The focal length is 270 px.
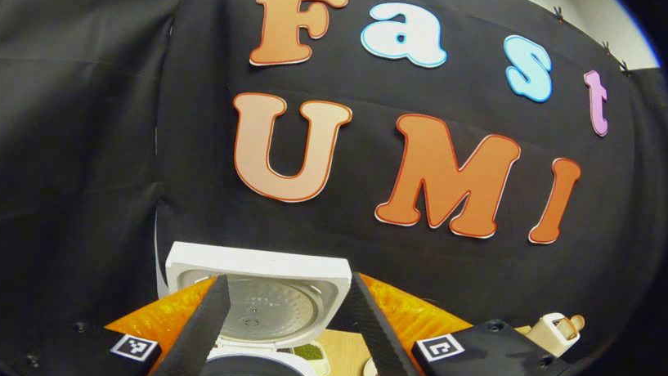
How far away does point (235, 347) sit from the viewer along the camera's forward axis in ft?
1.200

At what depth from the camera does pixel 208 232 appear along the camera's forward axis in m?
0.813

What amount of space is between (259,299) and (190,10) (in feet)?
3.293

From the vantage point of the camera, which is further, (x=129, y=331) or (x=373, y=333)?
(x=373, y=333)

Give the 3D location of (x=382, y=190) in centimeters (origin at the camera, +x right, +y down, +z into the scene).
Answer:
(12.1, 0.7, 64.3)

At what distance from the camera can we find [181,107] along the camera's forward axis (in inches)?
27.09

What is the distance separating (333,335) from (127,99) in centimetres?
98.4

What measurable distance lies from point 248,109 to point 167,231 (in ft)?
1.907

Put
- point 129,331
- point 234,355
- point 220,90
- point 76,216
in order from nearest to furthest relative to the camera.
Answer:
point 129,331
point 234,355
point 76,216
point 220,90

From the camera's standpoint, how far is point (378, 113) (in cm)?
61.6

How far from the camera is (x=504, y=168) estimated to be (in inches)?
22.54

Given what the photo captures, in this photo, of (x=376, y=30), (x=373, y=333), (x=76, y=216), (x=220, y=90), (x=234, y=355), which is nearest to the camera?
(x=373, y=333)

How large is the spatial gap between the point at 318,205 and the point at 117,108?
2.124ft

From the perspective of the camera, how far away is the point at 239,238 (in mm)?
771

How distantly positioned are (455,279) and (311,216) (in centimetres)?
46.0

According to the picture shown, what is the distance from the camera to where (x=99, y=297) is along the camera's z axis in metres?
0.488

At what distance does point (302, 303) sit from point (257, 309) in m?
0.065

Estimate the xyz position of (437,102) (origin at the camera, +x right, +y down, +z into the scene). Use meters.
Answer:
(0.267, -0.234, 0.589)

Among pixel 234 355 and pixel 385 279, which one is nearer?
pixel 234 355

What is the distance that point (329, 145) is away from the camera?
25.64 inches

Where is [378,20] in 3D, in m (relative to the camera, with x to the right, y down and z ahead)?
(0.150, -0.518, 0.578)

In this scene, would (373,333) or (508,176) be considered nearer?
(373,333)

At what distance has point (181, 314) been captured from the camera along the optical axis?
0.299 feet
